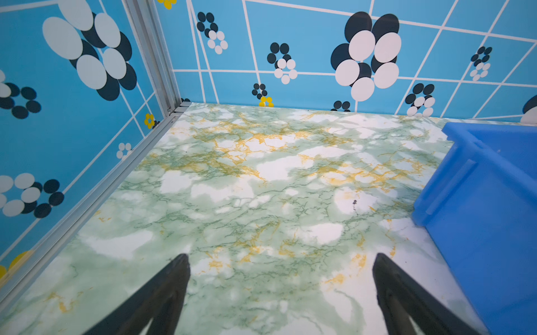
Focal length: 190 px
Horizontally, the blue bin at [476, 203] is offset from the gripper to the right.
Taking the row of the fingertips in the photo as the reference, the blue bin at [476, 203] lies above it.
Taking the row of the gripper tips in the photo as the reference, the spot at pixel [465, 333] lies below it.
